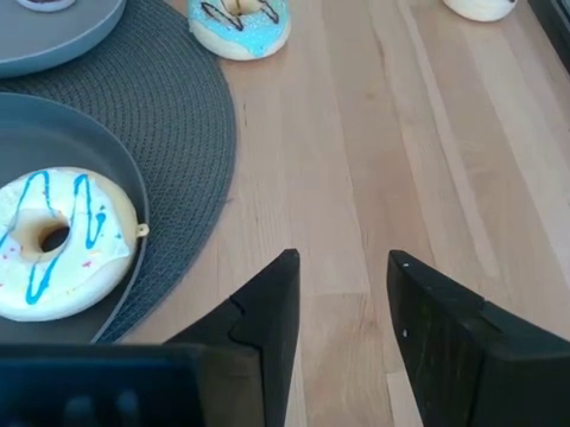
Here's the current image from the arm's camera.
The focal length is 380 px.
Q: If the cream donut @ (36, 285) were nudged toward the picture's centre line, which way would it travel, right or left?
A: right
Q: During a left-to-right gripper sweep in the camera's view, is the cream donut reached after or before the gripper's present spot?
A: before
